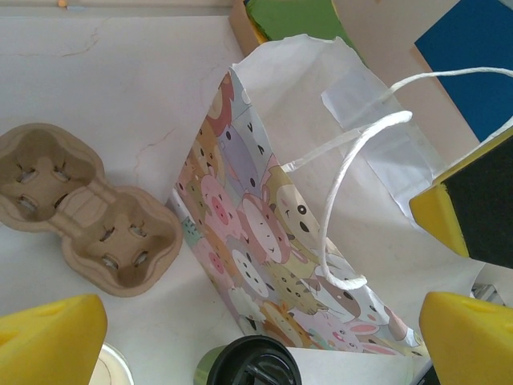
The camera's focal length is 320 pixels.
Q: As viewed from the wrist camera, by how much is the black lid above or below the gripper's line (centimeters)?
A: Down 17.4 centimeters.
Q: Please estimate how far the black lid lies ahead of the gripper tips along its pointing axis. Measure in centimeters.
A: ~11.0 centimeters.
Q: My fingers vs the black lid: how far apart, left to right (centimeters)?
A: Left 0.4 centimeters.
